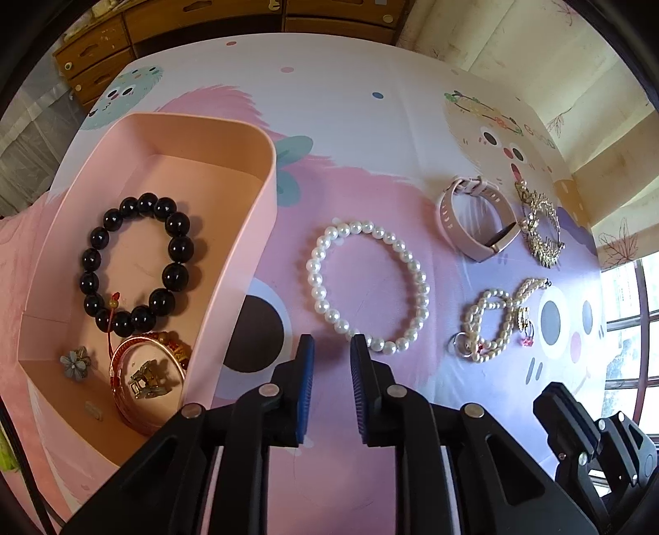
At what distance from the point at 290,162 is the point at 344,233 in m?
0.061

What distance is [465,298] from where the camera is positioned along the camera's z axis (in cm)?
15.0

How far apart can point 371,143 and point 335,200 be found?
0.203 ft

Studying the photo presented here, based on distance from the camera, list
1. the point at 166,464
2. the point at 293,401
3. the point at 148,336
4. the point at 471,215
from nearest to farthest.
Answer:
the point at 166,464 < the point at 293,401 < the point at 148,336 < the point at 471,215

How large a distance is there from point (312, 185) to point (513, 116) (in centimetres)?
33.1

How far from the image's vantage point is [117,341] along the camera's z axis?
11.2 cm

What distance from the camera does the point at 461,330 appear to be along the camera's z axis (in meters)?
0.145

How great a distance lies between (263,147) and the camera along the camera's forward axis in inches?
4.27

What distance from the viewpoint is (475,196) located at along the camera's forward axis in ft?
0.561

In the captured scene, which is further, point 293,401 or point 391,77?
point 391,77

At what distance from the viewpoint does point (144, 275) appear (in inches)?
4.86

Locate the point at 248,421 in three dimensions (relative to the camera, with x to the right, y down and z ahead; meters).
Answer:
(-0.022, 0.040, 0.061)

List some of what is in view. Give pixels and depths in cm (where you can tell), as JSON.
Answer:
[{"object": "pink smart band", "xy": [474, 222]}, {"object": "gold rhinestone hair comb", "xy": [540, 231], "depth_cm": 17.9}, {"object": "twisted pearl strand", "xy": [494, 321]}, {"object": "pink box", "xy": [264, 214]}, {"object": "gold bangle", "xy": [120, 389]}, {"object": "round pearl bracelet", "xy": [367, 288]}]

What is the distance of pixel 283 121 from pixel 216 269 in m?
0.120

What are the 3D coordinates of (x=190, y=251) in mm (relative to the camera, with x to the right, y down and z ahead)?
(-74, -15, 122)

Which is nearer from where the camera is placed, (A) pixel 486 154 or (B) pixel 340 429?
(B) pixel 340 429

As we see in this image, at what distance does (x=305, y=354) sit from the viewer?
3.96 inches

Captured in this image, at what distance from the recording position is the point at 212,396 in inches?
4.49
